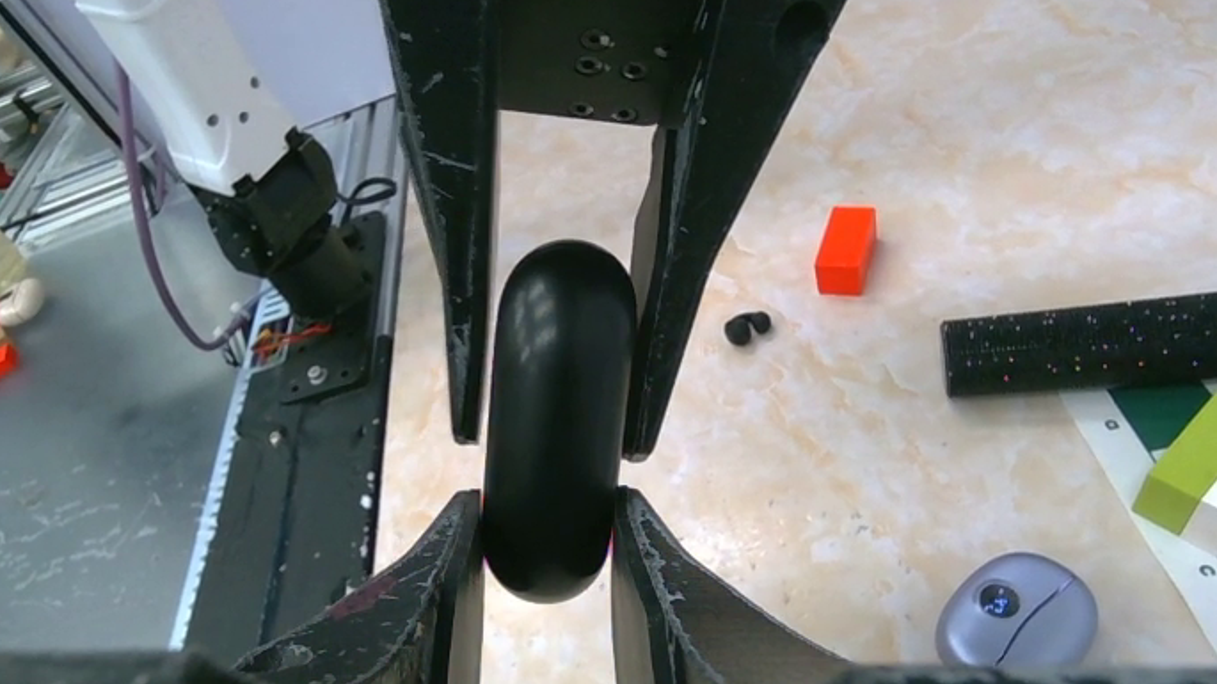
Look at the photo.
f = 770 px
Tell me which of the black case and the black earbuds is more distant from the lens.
The black earbuds

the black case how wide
Roughly 2.2 centimeters

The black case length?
Roughly 6.2 centimeters

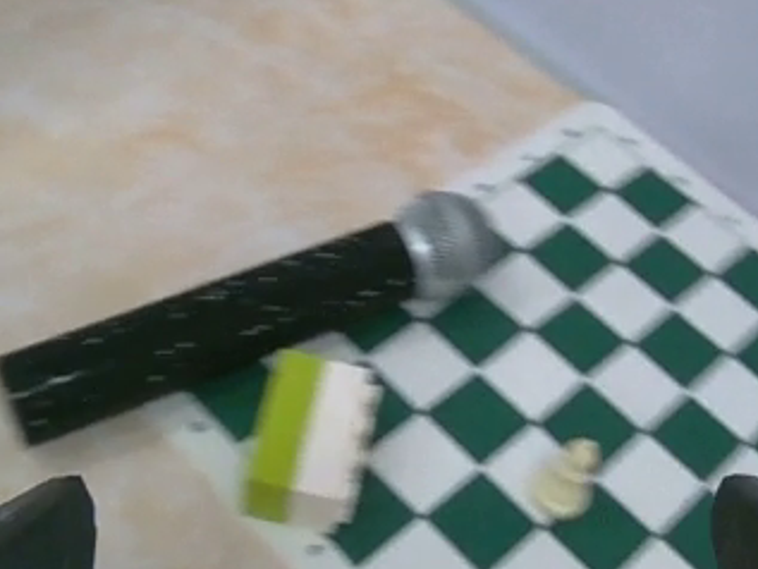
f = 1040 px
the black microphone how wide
Roughly 3.7 centimeters

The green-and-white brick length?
Roughly 6.9 centimeters

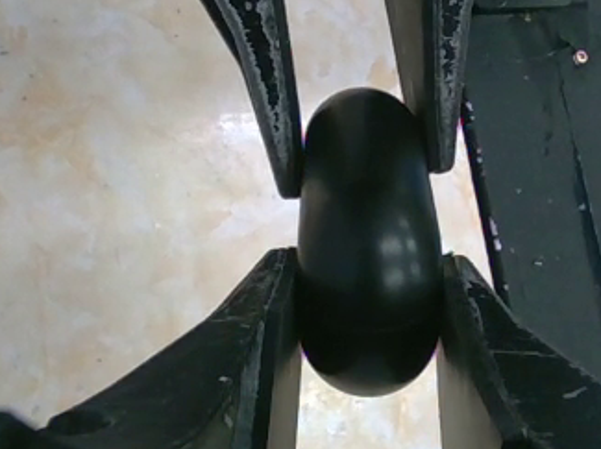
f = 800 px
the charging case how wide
Roughly 2.3 centimeters

